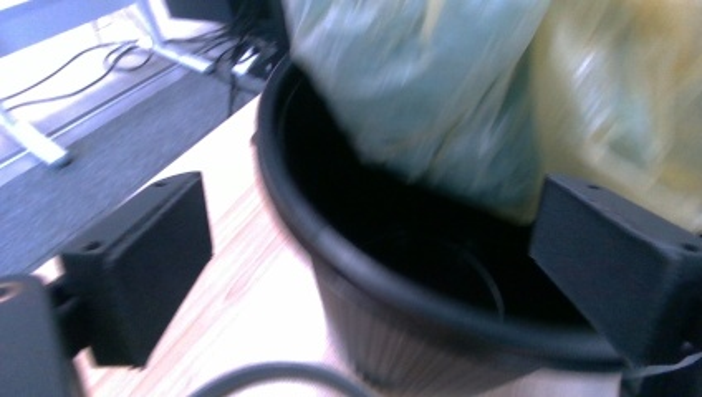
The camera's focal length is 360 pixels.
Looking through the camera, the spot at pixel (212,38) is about 1.94 m away.
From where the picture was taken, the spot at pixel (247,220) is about 0.46 m away.
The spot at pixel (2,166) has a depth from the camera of 1.36 m.
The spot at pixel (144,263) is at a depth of 0.07 m.
